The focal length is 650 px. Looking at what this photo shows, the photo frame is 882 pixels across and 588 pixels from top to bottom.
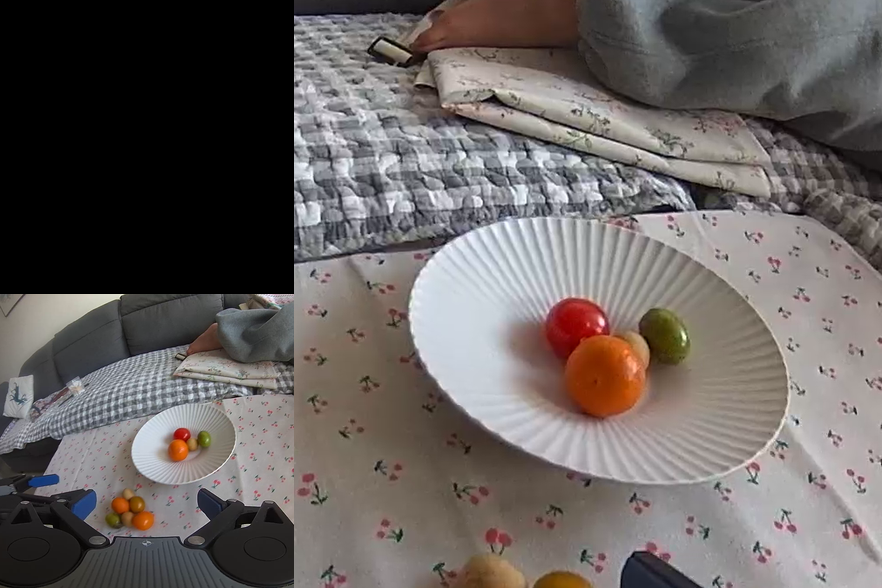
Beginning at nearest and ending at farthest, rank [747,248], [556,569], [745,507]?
[556,569] < [745,507] < [747,248]

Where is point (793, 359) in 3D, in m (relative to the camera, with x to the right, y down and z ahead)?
(0.148, 0.041, 0.447)

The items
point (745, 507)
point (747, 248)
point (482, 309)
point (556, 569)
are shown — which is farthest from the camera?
point (747, 248)

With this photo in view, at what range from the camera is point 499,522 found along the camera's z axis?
28.7cm

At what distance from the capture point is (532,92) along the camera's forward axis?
52.2cm

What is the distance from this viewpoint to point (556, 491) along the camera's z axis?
31.1cm

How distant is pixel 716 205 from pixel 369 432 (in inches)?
15.28

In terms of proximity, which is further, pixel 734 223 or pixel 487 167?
pixel 734 223

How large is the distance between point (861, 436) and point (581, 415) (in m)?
0.20

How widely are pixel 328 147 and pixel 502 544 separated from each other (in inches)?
12.21

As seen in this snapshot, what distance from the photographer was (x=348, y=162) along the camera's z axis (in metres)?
0.43

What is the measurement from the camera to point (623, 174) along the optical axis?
21.01 inches

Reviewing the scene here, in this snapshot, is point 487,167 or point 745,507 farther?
point 487,167

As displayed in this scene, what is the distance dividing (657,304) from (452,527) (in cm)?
20.4

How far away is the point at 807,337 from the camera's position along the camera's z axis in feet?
1.54

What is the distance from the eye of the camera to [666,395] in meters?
0.37

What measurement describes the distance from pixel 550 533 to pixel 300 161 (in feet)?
0.99

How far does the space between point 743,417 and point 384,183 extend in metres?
0.28

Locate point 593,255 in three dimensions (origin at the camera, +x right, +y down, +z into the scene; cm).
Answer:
(0.4, -2.6, 43.3)

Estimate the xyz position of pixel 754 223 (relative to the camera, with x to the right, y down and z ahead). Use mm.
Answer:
(146, -64, 551)

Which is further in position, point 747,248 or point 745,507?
point 747,248

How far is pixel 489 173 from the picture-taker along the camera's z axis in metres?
0.48

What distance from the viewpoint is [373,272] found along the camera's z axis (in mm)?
405
